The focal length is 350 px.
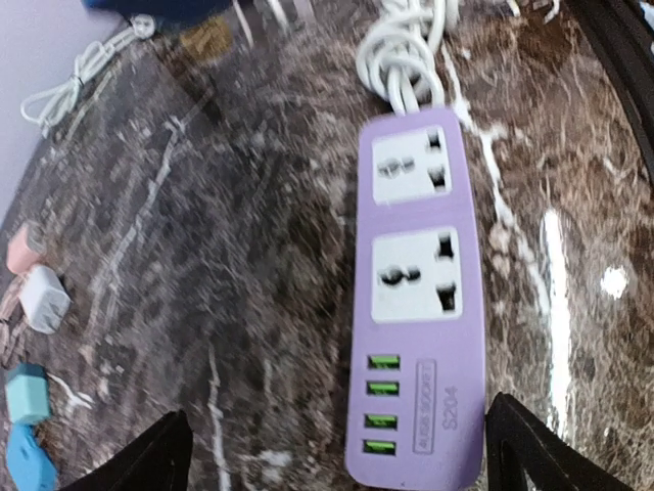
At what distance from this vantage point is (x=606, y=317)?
0.120 metres

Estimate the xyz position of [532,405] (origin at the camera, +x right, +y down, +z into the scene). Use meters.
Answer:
(0.091, 0.067, 0.119)

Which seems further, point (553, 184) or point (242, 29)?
point (242, 29)

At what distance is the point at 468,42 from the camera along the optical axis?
0.679ft

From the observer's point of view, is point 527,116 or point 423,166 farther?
point 527,116

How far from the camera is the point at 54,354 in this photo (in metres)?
0.225

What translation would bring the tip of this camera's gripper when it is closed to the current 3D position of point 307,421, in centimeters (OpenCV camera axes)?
(-0.8, 2.7, 5.7)

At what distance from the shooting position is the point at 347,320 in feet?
0.533

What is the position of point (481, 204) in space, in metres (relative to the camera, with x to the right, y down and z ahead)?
(0.081, -0.021, 0.162)

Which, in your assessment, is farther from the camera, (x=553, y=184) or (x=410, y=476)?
(x=553, y=184)

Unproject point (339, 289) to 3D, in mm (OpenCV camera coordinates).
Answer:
(10, 21, 170)

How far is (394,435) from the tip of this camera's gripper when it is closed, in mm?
28

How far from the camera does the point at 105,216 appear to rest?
26.2 cm

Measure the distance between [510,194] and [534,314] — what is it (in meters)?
0.061

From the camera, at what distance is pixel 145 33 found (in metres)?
0.399

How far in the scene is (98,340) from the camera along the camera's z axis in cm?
21.2

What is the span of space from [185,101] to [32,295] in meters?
0.218

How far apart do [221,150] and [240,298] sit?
0.372 ft

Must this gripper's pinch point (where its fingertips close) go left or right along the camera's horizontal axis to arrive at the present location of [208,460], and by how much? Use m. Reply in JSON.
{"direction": "left", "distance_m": 0.060}

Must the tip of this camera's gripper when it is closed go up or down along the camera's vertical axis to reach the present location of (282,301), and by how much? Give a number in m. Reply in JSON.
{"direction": "up", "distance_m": 0.026}

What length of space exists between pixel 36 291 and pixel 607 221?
1.281 ft

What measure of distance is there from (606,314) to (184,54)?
430 millimetres

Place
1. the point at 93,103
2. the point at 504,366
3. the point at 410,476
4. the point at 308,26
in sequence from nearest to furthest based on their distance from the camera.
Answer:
the point at 410,476 → the point at 504,366 → the point at 308,26 → the point at 93,103

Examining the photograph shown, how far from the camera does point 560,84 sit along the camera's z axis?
0.558ft

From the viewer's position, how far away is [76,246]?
0.264 m

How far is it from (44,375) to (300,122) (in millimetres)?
289

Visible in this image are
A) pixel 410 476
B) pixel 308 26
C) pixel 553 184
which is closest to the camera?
pixel 410 476
